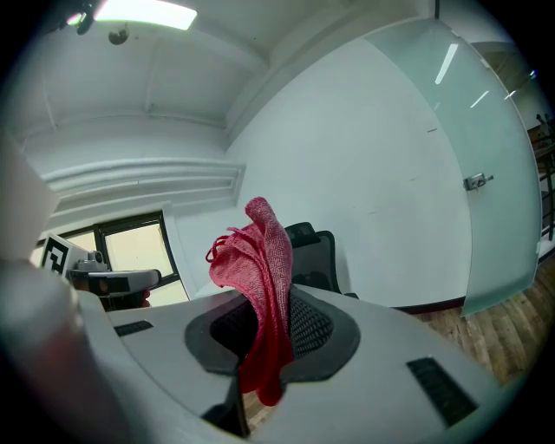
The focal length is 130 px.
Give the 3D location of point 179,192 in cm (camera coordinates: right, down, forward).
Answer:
(-131.3, -36.5, 151.7)

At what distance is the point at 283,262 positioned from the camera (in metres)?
0.10

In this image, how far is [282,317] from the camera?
8.2 cm

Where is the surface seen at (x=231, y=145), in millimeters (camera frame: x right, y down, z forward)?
(-752, -1223, 1912)

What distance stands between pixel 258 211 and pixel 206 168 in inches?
67.50

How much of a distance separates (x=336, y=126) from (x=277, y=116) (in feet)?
2.32

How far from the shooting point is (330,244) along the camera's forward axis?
3.049 ft

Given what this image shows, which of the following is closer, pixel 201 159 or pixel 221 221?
pixel 201 159

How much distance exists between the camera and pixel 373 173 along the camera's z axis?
2.742ft

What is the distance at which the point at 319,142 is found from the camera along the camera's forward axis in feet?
3.46

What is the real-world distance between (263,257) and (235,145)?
7.234ft

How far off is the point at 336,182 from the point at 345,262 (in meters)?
0.72

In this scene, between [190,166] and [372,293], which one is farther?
[190,166]

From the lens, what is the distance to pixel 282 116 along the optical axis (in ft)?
4.04

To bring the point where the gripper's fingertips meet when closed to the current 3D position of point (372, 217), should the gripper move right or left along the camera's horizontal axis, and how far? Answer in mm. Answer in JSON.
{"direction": "right", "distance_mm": 759}

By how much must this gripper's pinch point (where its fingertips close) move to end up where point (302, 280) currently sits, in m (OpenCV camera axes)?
(0.205, 0.425, 0.861)

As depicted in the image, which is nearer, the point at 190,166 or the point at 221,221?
the point at 190,166

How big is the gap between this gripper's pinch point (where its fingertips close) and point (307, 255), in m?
0.96

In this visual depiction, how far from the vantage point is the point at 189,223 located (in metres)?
1.53

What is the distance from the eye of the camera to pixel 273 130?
4.395 feet

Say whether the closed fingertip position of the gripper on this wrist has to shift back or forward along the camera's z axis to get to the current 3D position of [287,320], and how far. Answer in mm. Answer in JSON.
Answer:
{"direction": "back", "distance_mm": 24}

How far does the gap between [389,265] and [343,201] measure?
2.187 feet

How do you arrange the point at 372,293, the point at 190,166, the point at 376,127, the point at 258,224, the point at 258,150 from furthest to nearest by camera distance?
1. the point at 258,150
2. the point at 190,166
3. the point at 372,293
4. the point at 376,127
5. the point at 258,224

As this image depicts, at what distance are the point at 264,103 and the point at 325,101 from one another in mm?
844

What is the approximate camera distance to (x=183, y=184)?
1517 millimetres

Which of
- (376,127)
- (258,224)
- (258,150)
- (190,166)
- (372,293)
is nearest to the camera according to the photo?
(258,224)

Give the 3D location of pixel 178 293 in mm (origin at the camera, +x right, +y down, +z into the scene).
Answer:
(-1285, 960, 1330)
